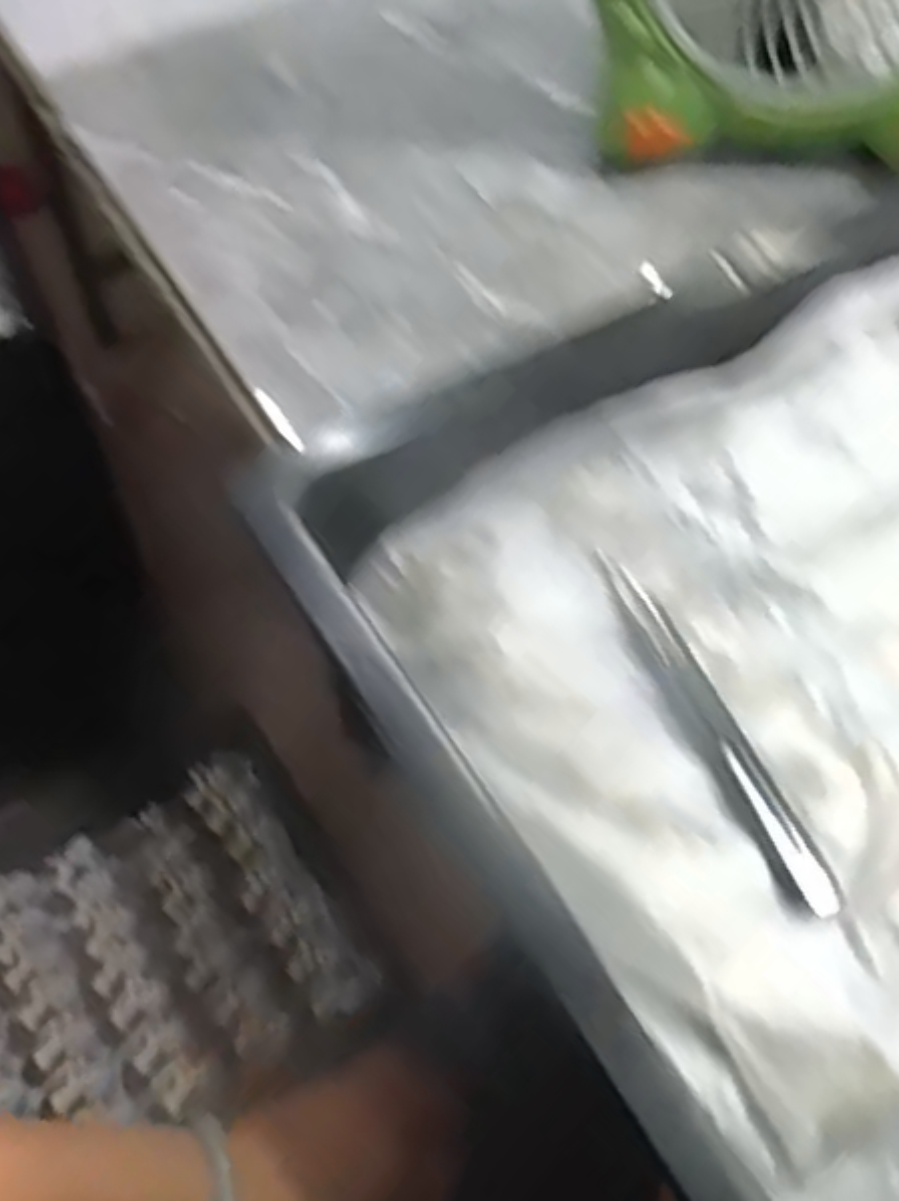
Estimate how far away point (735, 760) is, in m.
0.397
